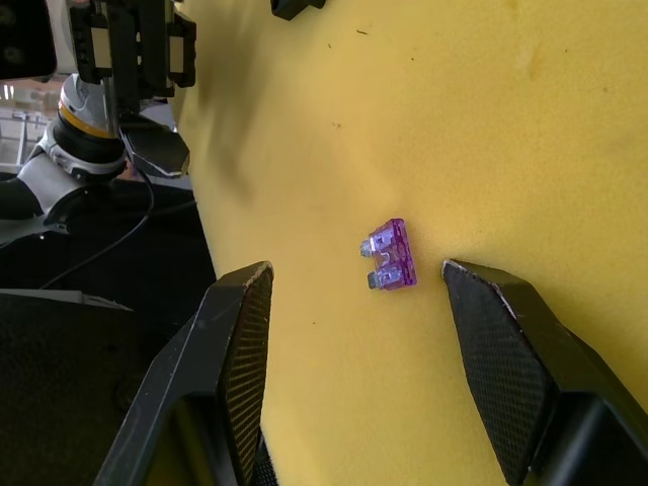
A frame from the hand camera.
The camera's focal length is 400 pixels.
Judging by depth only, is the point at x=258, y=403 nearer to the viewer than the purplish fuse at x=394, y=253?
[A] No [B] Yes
B
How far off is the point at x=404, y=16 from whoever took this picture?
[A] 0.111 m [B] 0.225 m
A
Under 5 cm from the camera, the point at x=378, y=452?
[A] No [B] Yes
A
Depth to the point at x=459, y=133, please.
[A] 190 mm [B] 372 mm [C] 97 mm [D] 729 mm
C
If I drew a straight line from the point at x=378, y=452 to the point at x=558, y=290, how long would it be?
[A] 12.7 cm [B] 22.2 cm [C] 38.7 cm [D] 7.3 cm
D
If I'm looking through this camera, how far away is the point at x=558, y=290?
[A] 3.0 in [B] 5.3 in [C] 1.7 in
A
